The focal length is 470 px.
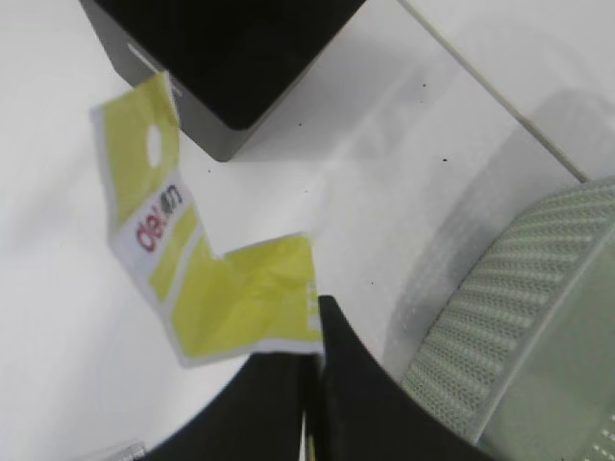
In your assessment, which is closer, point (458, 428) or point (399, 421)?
point (399, 421)

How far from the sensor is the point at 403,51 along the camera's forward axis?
27.6 centimetres

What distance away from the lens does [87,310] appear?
0.235 m

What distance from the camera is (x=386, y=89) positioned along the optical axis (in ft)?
0.895

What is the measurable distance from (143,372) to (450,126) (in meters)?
0.217

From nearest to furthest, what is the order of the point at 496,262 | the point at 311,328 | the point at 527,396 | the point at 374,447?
1. the point at 374,447
2. the point at 311,328
3. the point at 496,262
4. the point at 527,396

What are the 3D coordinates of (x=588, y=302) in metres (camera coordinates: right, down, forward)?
(0.174, 0.056, 0.296)

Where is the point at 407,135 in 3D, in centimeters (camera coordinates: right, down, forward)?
(5.7, -4.5, 27.5)

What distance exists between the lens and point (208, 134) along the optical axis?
20.1 cm

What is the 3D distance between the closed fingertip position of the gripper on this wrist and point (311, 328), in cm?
2.2

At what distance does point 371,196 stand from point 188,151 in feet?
0.340

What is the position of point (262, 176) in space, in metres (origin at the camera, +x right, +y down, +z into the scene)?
(-0.025, -0.020, 0.255)

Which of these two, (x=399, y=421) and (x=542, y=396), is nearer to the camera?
(x=399, y=421)

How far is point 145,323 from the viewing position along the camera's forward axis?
24.1cm

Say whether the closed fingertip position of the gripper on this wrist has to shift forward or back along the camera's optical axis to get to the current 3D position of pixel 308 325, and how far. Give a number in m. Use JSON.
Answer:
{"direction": "back", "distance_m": 0.021}

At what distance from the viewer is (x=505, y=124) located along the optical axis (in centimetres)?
29.0

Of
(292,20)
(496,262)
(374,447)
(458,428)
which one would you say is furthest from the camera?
(496,262)

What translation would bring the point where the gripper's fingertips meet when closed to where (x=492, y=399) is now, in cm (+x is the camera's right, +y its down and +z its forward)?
(7.1, 4.5, 6.0)

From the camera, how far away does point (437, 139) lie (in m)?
0.280

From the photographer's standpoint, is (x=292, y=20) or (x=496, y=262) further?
(x=496, y=262)

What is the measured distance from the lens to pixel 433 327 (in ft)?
0.876

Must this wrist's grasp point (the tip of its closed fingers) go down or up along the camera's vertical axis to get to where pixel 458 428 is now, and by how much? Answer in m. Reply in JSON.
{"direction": "down", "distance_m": 0.059}

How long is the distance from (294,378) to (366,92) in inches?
8.47

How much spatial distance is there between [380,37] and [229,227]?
5.44 inches

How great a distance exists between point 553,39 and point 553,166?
0.259 feet

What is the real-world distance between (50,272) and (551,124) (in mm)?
296

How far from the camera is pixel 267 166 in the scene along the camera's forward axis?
256 mm
